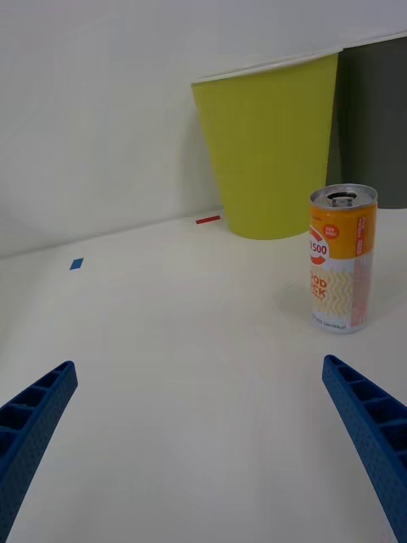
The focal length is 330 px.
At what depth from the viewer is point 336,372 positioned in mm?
126

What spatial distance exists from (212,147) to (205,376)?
315mm

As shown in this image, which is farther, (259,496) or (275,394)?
(275,394)

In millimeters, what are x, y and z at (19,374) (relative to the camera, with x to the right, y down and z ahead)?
(-200, 110, 360)

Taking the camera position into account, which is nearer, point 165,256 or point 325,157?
point 325,157

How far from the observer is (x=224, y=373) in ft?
0.99

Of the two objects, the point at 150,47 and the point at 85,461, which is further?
the point at 150,47

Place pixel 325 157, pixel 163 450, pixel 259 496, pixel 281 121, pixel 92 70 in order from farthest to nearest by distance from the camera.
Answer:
pixel 92 70 → pixel 325 157 → pixel 281 121 → pixel 163 450 → pixel 259 496

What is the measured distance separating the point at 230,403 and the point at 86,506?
0.403ft

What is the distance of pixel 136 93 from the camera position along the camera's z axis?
1.787 ft

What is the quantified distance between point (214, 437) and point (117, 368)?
133 mm

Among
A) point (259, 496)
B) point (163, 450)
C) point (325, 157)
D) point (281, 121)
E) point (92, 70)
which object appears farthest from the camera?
point (92, 70)

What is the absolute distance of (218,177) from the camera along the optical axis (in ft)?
1.63

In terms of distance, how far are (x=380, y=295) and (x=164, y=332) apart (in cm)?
23.8

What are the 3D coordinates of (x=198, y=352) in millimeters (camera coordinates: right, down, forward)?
(-3, 79, 334)

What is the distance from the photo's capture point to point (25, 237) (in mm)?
645

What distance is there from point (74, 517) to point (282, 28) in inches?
25.98

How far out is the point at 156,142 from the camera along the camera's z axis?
0.59 meters

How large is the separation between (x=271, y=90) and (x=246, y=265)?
0.22 metres

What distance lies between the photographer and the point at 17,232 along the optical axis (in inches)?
25.09

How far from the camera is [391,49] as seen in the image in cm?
39.5

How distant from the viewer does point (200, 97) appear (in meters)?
0.42

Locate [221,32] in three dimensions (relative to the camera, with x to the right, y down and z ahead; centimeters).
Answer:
(3.0, -37.6, 51.5)
